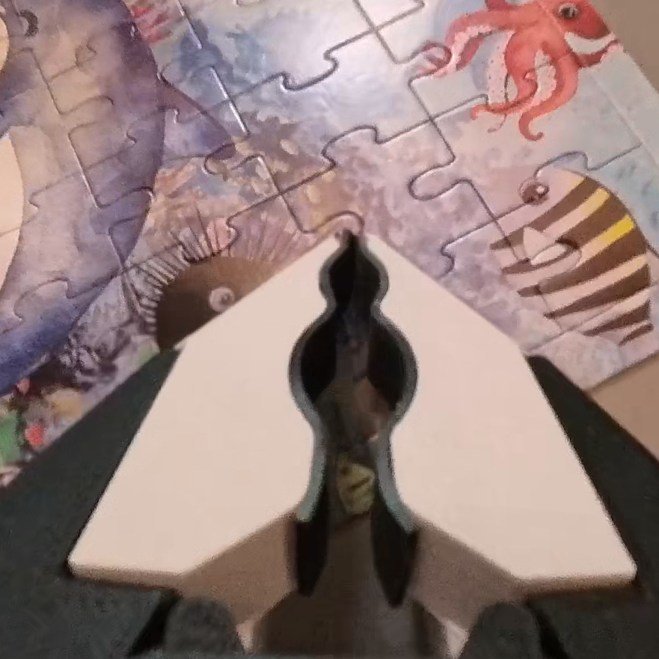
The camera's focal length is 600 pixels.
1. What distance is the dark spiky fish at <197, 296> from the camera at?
~163 mm
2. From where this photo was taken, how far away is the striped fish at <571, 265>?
~156 mm
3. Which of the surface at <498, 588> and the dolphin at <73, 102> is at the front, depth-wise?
The surface at <498, 588>
